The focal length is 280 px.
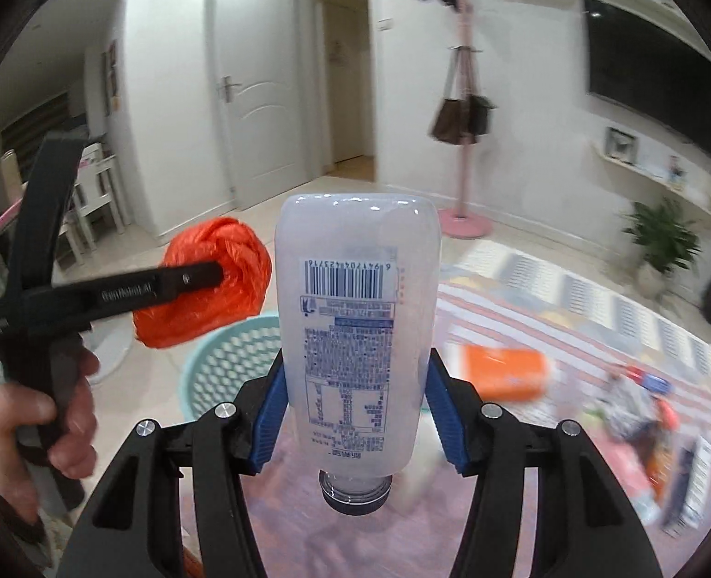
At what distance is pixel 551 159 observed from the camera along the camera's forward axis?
1190 mm

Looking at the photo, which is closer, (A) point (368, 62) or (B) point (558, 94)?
(B) point (558, 94)

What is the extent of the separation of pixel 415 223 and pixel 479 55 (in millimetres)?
1787

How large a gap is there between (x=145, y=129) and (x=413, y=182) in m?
1.874

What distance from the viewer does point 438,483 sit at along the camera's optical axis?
0.211 meters

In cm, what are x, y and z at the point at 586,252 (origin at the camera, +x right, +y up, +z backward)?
(138.7, 21.6, -128.3)

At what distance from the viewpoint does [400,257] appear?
0.079 meters

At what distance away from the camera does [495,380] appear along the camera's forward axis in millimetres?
236

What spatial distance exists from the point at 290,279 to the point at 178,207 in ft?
6.818

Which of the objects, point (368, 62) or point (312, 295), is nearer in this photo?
point (312, 295)

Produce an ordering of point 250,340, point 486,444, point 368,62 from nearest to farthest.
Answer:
point 486,444 → point 250,340 → point 368,62

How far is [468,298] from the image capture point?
41.4 cm

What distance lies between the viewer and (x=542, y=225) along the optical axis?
1.413 meters

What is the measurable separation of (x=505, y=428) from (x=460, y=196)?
1.611 metres

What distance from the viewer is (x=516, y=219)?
1.509 metres

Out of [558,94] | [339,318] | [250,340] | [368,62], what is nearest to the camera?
[339,318]

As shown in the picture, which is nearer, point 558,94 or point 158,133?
point 558,94

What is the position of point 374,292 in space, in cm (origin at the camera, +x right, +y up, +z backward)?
(0.6, -0.1, -8.1)

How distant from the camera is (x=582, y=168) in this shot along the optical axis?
1088 mm

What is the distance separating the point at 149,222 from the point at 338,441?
7.435ft

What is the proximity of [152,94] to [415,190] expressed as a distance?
6.378 ft

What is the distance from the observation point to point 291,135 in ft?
6.900

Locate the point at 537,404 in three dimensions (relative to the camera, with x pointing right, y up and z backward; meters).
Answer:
(0.206, -0.131, -0.255)
